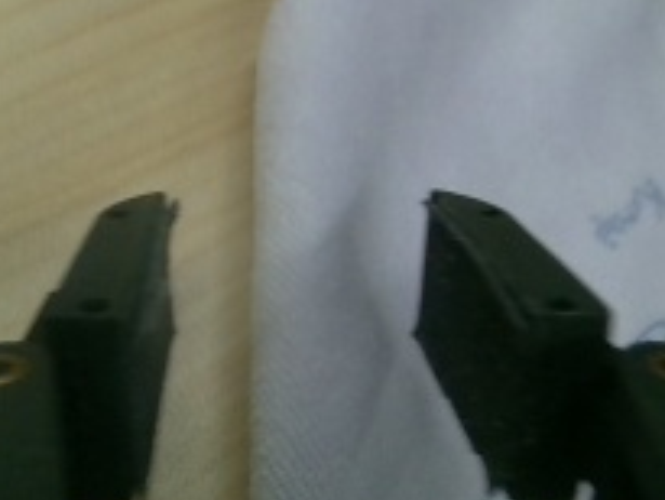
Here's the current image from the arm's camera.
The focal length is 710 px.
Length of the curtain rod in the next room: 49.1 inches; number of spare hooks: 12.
**Question:** The cloth located at (x=582, y=92) closer than 3 inches to the lens?
**Answer:** No

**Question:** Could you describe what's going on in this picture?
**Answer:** Two dark gripper fingers reach in from the left and right, with a gap between them. Below them, a pale whitish fabric with some faint bluish markings covers the right side of the view, while light wood grain shows on the left. The picture is a bit blurry.

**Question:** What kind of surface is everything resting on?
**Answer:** It looks like a light wooden surface with visible grain.

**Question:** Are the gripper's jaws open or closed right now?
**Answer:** Open

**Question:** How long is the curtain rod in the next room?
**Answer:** The curtain rod is 49.1 inches long.

